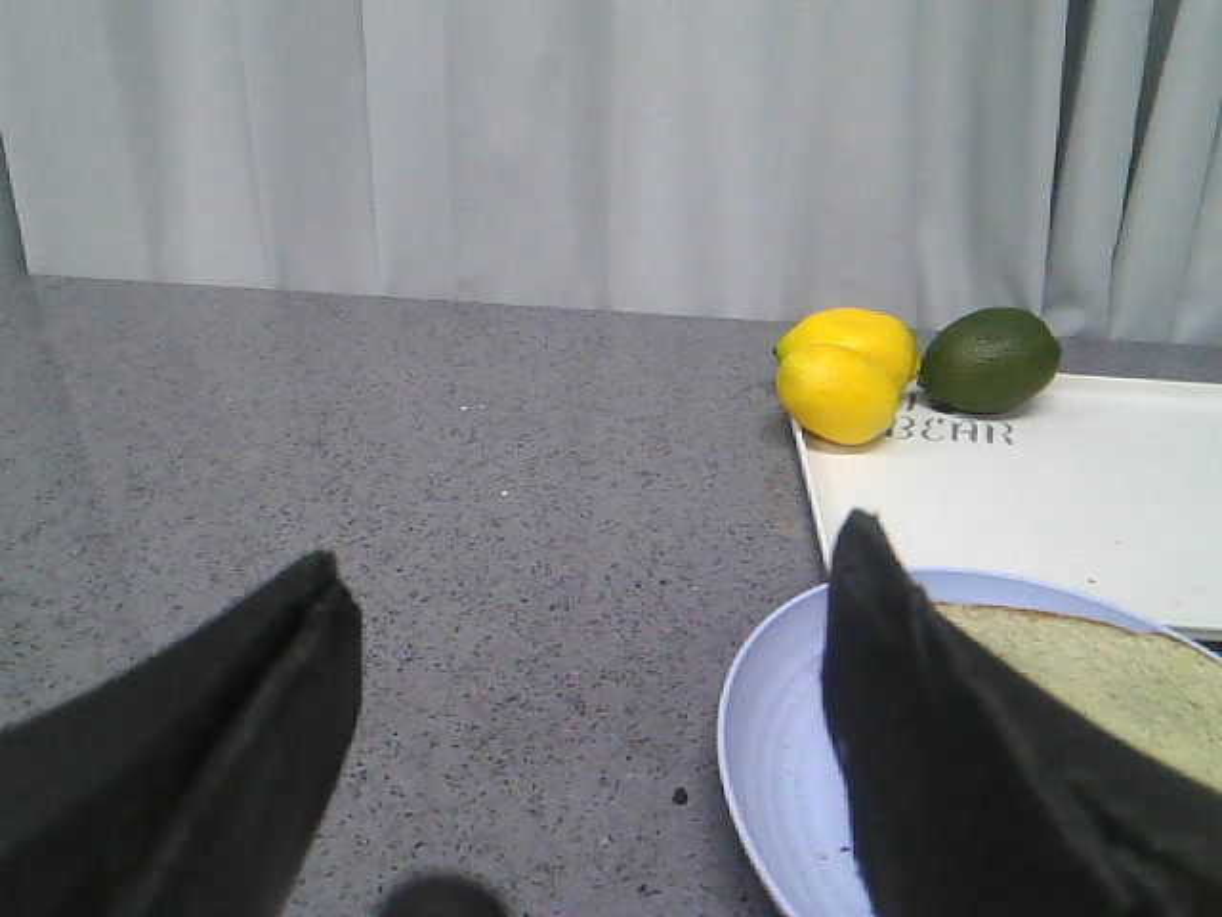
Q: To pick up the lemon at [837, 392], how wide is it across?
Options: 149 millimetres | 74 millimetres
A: 74 millimetres
